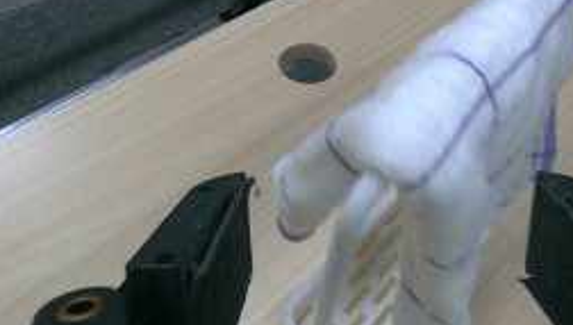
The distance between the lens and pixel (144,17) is 55.3 inches.
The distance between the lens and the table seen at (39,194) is 13.7 inches.
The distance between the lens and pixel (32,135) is 14.9 inches.
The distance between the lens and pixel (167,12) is 55.7 inches.
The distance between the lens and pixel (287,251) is 12.7 inches.
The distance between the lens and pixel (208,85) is 16.1 inches.
